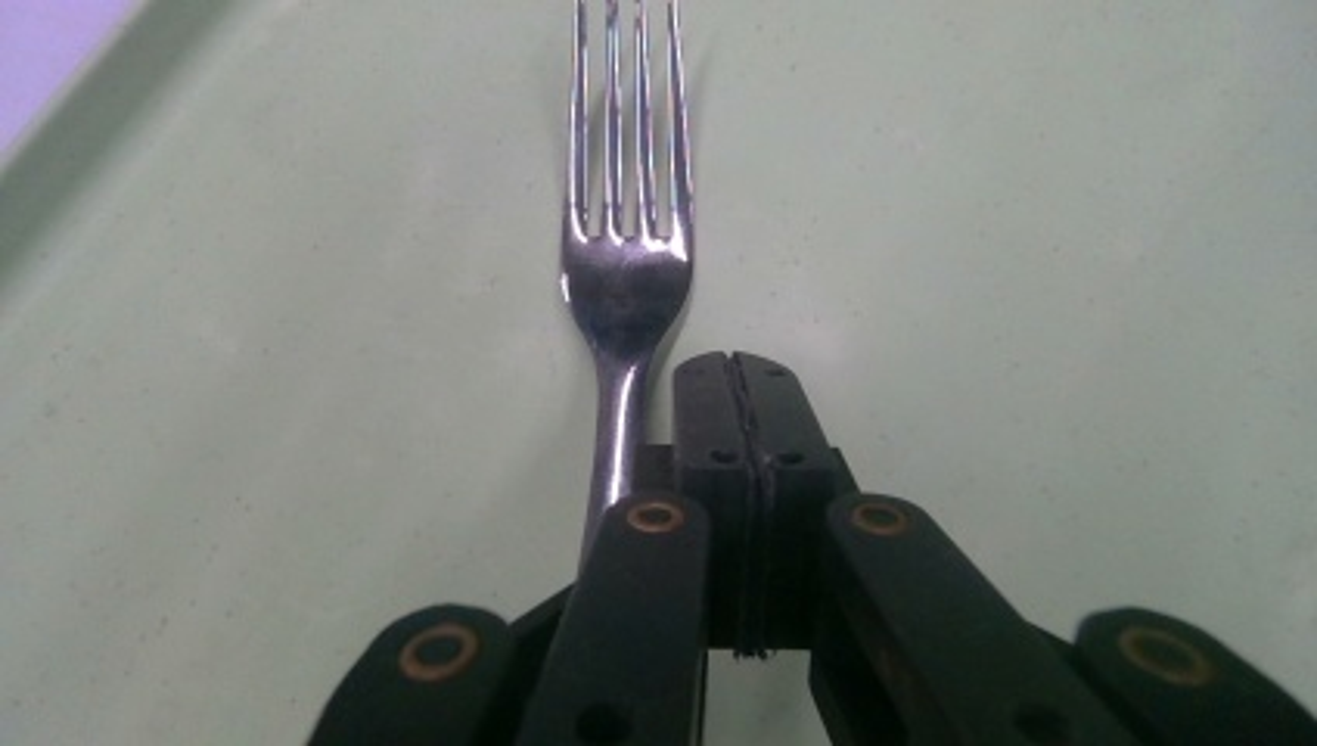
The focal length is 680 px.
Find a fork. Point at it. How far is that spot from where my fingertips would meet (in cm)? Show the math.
Where the fingertips would meet: at (716, 418), depth ≈ 11.4 cm
Fork: at (628, 265), depth ≈ 12.6 cm
Ahead = object depth - fingertip depth = 12.6 - 11.4 = 1.2 cm
Right of the fingertips ≈ -1.5 cm
Down from the fingertips ≈ -2.8 cm
Distance = √(ahead² + right² + down²) = √(1.2² + (-1.5)² + (-2.8)²) = 3.4 cm
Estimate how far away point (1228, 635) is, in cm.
10.9
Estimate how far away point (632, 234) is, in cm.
12.7
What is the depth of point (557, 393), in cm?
12.0
